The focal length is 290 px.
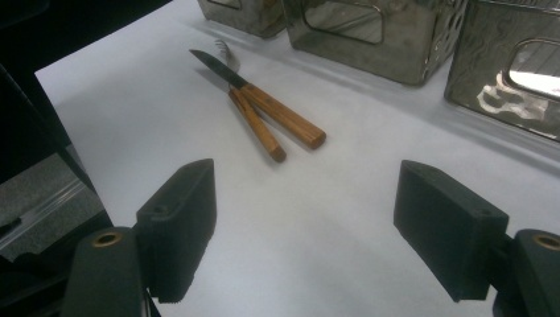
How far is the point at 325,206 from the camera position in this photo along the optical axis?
0.614ft

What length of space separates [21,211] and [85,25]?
0.817m

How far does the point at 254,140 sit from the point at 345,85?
97 millimetres

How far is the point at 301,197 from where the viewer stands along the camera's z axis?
0.195 meters

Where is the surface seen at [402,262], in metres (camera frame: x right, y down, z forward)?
(0.067, 0.056, 0.156)

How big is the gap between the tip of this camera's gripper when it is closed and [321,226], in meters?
0.078

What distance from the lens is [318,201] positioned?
19.0 cm

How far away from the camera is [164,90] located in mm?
320

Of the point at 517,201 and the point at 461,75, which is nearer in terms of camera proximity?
the point at 517,201

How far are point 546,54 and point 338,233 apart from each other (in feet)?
0.483

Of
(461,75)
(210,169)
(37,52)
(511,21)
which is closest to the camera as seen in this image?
(210,169)

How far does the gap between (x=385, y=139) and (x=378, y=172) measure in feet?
0.100

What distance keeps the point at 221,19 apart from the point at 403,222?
376 millimetres

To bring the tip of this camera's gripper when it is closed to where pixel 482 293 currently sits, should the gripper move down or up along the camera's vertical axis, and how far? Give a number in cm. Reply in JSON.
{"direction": "down", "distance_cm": 2.7}

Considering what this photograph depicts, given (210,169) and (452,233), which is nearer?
(452,233)

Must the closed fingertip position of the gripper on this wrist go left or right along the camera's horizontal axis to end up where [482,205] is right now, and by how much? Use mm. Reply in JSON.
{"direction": "right", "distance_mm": 41}

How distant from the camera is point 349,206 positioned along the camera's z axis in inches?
7.22

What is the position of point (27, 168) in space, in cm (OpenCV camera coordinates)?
(-110.5, 4.3, 124.7)

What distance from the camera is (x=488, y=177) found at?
0.174 meters

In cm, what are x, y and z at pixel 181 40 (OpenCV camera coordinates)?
(-13.5, -16.2, 39.3)

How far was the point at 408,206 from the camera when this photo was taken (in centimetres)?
9.3

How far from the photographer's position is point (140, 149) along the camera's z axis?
265 mm

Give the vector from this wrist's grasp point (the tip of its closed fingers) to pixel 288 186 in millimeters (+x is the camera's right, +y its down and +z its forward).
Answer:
(-3, 13, 90)

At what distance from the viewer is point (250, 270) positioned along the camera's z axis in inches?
6.75

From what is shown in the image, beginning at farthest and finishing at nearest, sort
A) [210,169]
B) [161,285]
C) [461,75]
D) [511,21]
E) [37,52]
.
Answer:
[37,52] > [461,75] > [511,21] > [210,169] > [161,285]

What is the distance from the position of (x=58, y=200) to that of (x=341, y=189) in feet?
4.610

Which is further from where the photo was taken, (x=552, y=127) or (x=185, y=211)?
(x=552, y=127)
